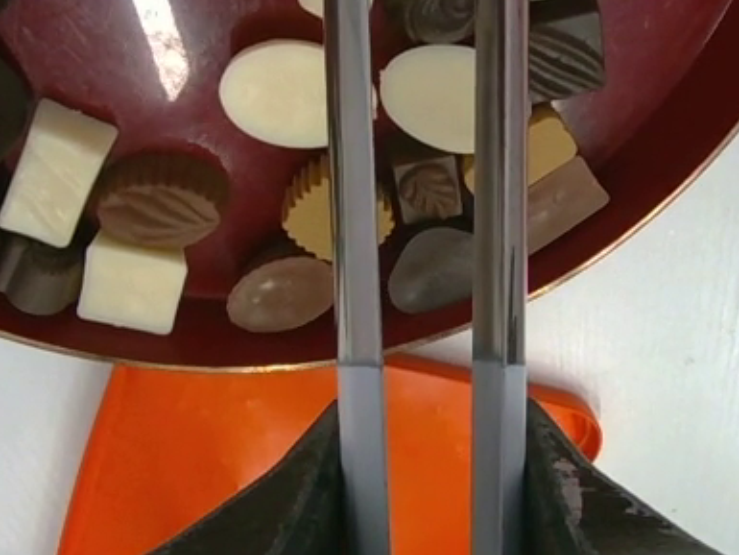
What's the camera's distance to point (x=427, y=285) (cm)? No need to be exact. 25 centimeters from the camera.
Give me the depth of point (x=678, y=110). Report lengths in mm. Roughly 237 millimeters.
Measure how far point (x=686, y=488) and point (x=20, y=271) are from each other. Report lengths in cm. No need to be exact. Approximately 29 centimeters.
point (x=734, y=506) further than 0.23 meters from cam Yes.
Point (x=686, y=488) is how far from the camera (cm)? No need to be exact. About 36 centimeters from the camera.
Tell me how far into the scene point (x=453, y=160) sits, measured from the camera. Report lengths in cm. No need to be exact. 23 centimeters or so.
